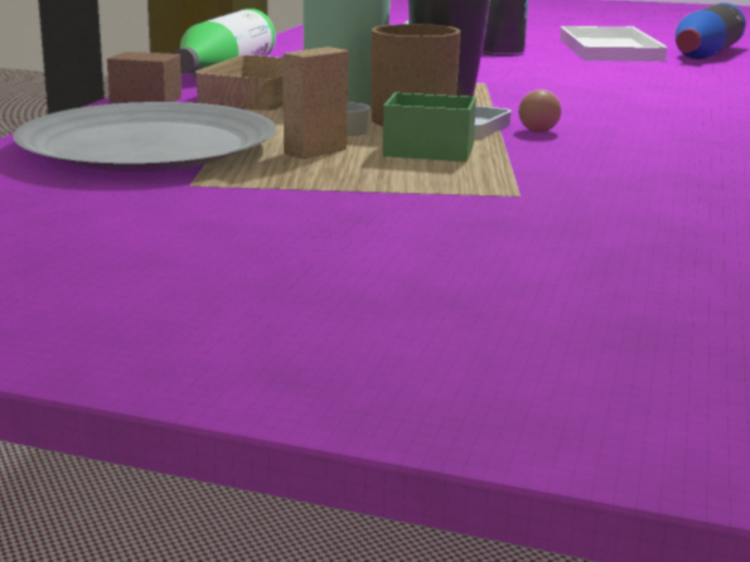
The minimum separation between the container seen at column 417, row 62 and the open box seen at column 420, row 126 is 49 millimetres.
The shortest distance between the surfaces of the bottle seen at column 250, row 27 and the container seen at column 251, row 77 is 16 millimetres.
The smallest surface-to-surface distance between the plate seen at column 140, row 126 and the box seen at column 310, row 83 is 8 millimetres.
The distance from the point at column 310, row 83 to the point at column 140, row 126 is 207 millimetres.
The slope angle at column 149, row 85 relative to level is 90°.
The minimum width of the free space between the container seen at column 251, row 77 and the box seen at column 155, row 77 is 26 millimetres.
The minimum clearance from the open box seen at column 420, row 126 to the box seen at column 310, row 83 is 37 millimetres.
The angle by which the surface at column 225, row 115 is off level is 25°.
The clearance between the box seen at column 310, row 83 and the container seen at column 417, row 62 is 91 millimetres.
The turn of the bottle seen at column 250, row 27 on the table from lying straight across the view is 74°.
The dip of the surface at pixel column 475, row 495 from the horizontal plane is 90°.
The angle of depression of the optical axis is 22°.
